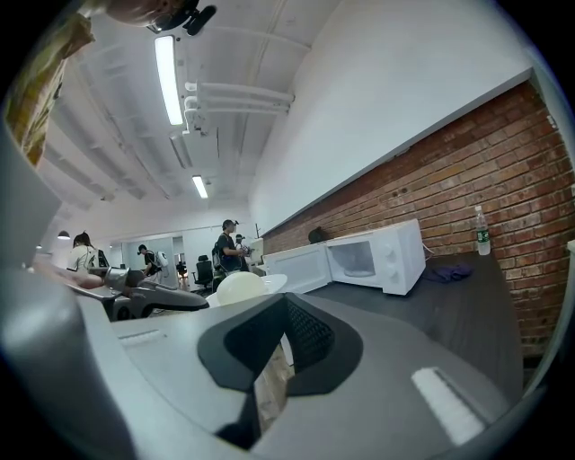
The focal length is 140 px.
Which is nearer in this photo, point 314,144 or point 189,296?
point 189,296

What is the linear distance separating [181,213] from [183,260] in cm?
166.4

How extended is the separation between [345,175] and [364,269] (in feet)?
2.443

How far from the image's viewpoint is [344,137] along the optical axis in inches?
37.64

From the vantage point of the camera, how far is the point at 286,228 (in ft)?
8.143

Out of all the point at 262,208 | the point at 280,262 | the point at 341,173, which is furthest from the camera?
the point at 262,208

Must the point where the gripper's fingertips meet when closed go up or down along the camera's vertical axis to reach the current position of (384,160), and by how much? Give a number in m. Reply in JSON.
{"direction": "up", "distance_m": 0.517}

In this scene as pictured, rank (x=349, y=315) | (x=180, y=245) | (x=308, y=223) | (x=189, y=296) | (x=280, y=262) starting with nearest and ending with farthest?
(x=349, y=315), (x=189, y=296), (x=280, y=262), (x=308, y=223), (x=180, y=245)

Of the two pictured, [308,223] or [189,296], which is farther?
[308,223]

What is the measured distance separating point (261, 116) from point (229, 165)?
64.19 inches

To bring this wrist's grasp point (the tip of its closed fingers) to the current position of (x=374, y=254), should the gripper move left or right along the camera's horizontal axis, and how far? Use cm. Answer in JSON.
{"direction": "right", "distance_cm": 36.6}

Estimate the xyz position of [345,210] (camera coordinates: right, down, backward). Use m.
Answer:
(0.543, -0.151, -1.221)

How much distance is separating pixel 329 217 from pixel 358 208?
384 millimetres

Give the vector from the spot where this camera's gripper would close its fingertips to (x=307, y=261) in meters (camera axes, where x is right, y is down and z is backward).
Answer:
(0.116, 0.143, -0.626)

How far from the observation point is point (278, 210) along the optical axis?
7.950 feet

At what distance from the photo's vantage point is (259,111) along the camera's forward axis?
154.2cm

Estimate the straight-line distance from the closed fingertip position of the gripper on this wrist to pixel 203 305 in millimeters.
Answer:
127

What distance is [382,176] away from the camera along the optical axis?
33.40 inches

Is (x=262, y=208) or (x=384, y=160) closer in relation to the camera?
(x=384, y=160)

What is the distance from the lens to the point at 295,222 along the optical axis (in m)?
2.145

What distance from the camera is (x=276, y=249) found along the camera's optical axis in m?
3.071

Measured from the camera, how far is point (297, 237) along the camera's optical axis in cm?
211.7

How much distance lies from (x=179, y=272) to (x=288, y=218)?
14.911ft

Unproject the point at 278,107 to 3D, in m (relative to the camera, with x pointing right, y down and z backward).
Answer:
(-0.128, -1.682, -1.545)

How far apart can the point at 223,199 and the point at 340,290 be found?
495.8 centimetres

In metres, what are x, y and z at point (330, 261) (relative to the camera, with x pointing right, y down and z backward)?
(0.249, 0.209, -0.767)

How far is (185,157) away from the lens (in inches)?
81.81
